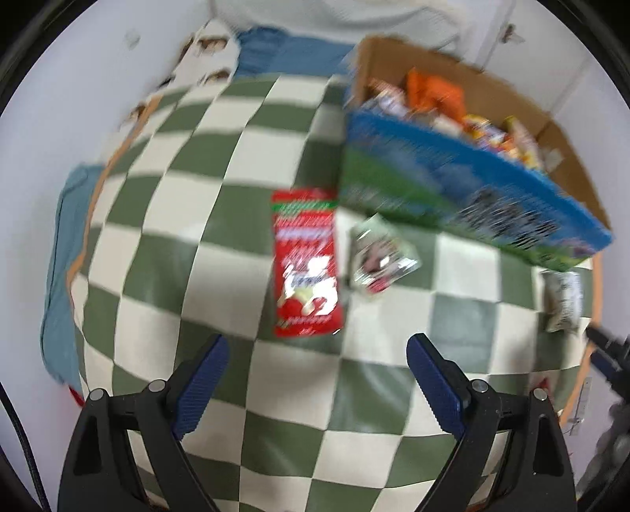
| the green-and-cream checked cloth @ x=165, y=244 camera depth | 21.2 cm |
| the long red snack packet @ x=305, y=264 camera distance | 20.6 cm |
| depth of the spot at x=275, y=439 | 17.4 cm |
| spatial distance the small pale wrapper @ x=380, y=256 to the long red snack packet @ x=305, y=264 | 6.4 cm |
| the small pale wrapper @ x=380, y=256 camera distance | 19.7 cm |
